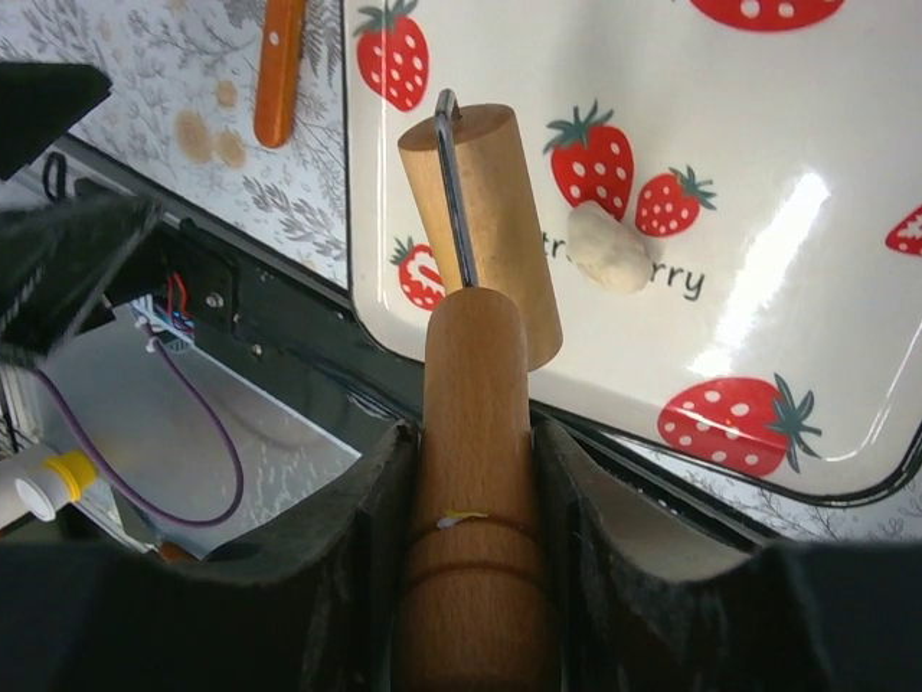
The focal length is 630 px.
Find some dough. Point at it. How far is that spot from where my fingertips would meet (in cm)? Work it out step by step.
Where the fingertips would meet: at (476, 430), depth ≈ 14.9 cm
Dough: at (607, 251), depth ≈ 32.3 cm
Forward = object depth - fingertip depth = 32.3 - 14.9 = 17.4 cm
Right of the fingertips ≈ 6.7 cm
Down from the fingertips ≈ -7.1 cm
Straight-line distance = √(forward² + right² + down²) = √(17.4² + 6.7² + (-7.1)²) = 20.0 cm
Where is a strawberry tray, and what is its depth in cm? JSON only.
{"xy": [827, 143], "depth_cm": 28.1}
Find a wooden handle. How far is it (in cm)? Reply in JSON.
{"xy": [476, 642], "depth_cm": 10.3}
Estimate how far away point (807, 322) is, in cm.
31.6
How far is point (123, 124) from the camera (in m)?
0.512
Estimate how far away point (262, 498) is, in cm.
64.4
